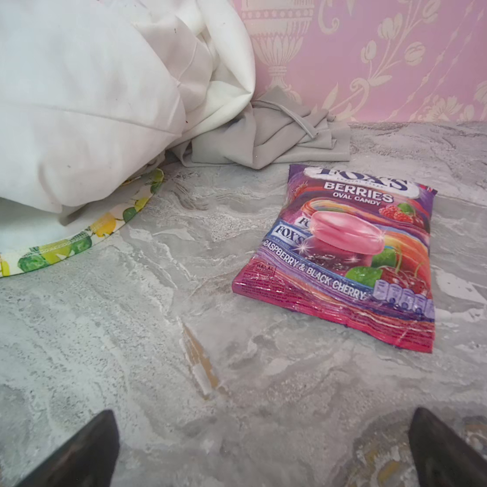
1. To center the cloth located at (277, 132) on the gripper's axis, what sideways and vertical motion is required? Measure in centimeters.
2.5 centimeters to the right, 5.3 centimeters up
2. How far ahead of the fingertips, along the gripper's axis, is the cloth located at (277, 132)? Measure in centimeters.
30.6 centimeters
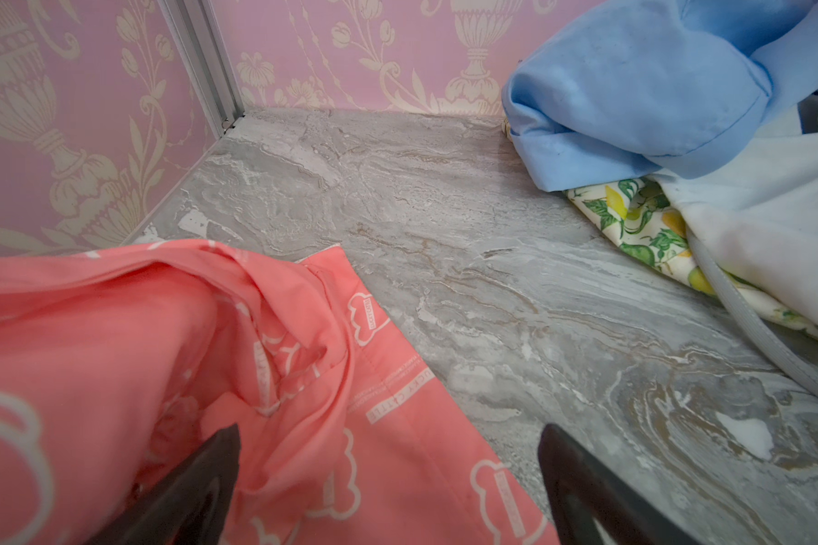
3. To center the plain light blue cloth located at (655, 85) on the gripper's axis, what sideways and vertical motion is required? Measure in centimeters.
15.1 centimeters to the right, 9.5 centimeters up
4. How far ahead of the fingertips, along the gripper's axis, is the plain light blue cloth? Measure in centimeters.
13.2 centimeters
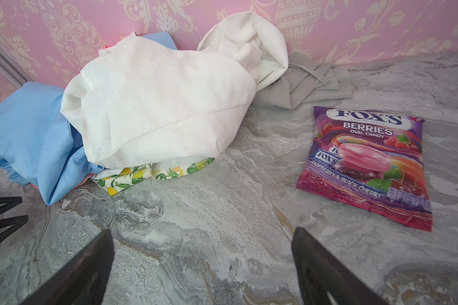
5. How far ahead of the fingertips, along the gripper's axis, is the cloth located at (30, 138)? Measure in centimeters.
22.8 centimeters
